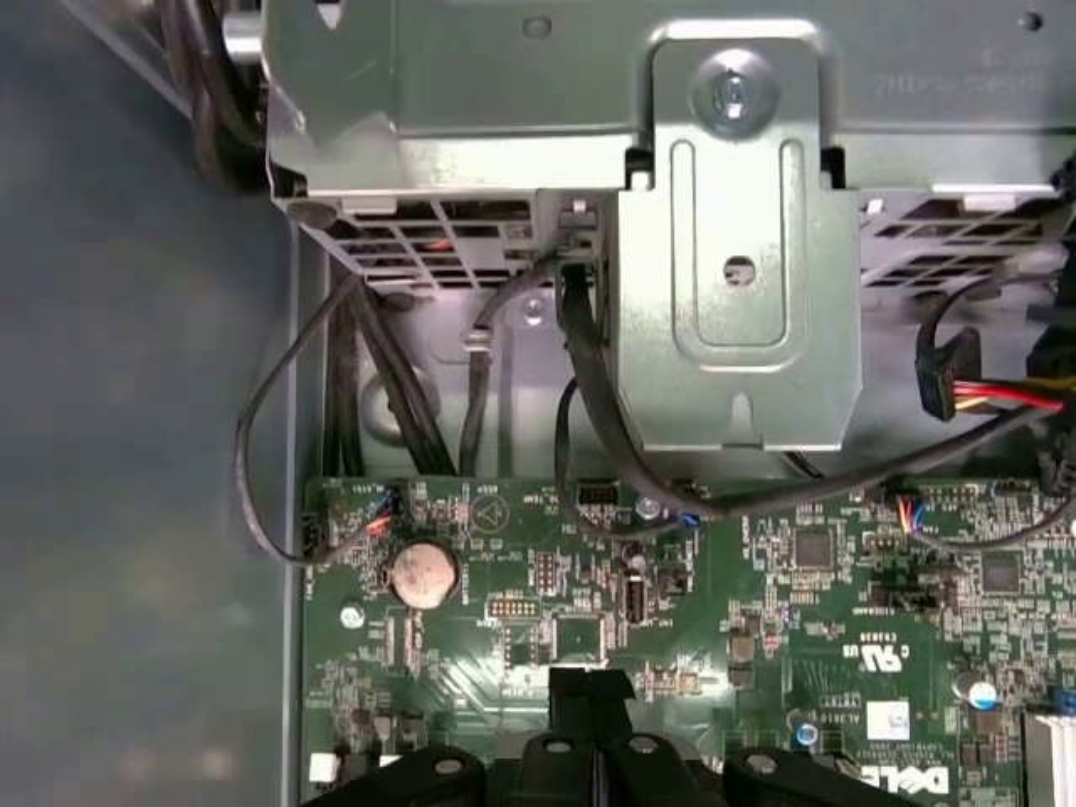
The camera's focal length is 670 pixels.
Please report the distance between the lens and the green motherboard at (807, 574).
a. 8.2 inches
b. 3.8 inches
a
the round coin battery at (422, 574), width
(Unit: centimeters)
2.0 centimeters
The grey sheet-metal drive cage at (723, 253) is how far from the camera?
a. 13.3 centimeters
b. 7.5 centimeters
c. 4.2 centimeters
a
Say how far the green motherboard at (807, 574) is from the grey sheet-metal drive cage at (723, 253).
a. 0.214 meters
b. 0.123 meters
b
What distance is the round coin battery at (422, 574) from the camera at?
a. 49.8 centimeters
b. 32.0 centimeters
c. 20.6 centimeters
c
